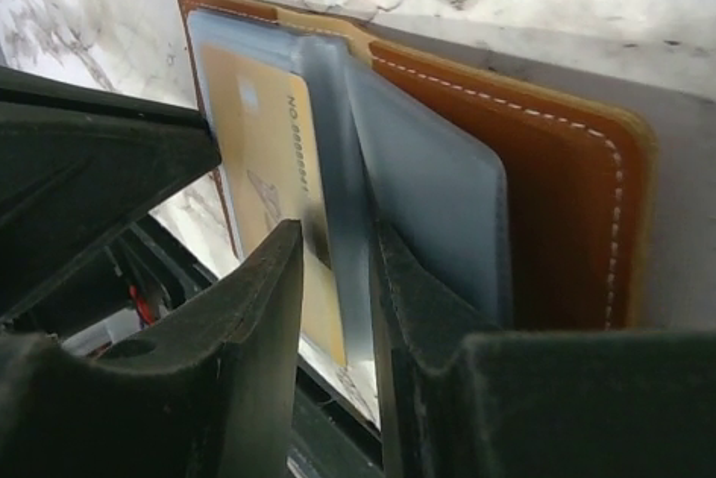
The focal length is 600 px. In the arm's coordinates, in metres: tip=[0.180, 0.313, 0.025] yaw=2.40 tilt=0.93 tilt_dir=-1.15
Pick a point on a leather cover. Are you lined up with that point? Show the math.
Leather cover: at (575, 155)
Where the gripper would land, going straight down: (334, 230)
Offset right in the picture ≈ 0.057 m
Offset up in the picture ≈ 0.046 m
Picture right, in the arm's axes = (cos(yaw), sin(yaw)) = (cos(2.40), sin(2.40)) = (-0.737, 0.675)
Picture up, in the arm's axes = (-sin(yaw), cos(yaw)) = (-0.675, -0.737)
Move = offset right × picture right + offset up × picture up = 0.057 × (-0.737, 0.675) + 0.046 × (-0.675, -0.737) = (-0.073, 0.005) m
New position = tip + move = (0.180, 0.313) + (-0.073, 0.005) = (0.107, 0.318) m
Distance to move = √((-0.073)² + 0.005²) = 0.073 m
Lined up (within 0.02 m)? 0.073 ≥ 0.02, so no
